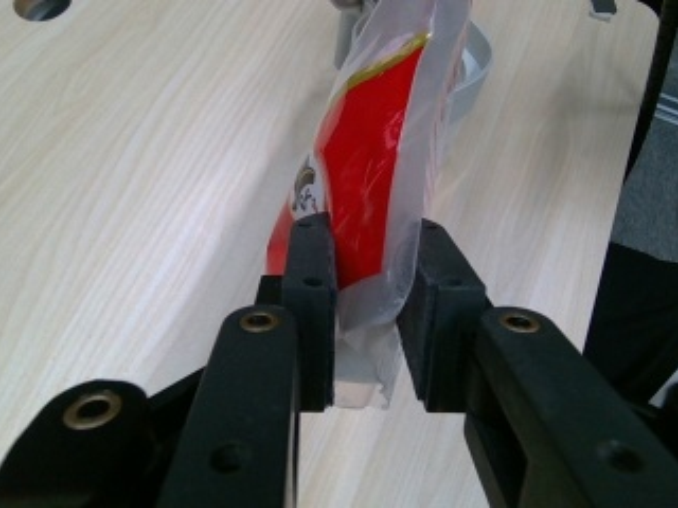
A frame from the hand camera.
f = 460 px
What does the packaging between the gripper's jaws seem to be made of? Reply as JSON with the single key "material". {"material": "plastic"}
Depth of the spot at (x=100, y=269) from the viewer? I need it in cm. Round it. 31 cm
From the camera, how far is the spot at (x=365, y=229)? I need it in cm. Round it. 10 cm
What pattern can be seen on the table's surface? The table has a pale, streaky wood-grain pattern.
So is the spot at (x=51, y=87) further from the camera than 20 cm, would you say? yes
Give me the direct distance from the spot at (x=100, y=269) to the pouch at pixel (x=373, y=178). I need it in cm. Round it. 27 cm
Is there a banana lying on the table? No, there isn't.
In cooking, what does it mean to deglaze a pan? Adding liquid to loosen the browned bits stuck to it
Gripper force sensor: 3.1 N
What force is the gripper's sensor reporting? 3.1 N
